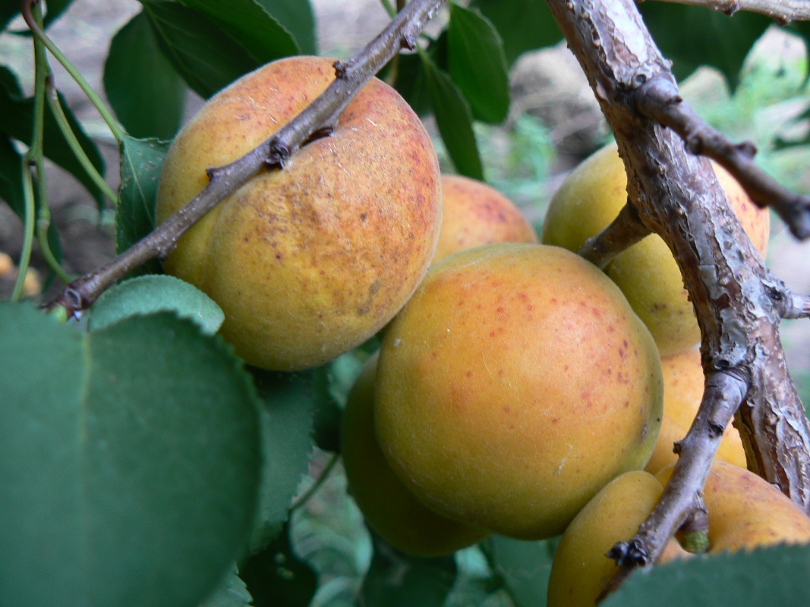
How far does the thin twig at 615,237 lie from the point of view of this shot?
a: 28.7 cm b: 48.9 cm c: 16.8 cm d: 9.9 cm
c
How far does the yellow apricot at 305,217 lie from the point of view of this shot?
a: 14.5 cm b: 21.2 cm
a
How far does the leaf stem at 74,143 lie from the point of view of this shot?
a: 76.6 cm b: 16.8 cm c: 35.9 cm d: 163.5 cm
b
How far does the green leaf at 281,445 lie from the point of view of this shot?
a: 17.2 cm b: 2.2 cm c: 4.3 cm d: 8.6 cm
a
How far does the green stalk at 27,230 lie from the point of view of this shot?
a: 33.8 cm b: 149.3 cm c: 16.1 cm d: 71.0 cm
c
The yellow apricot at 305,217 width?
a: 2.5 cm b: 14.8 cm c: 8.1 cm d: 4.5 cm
d
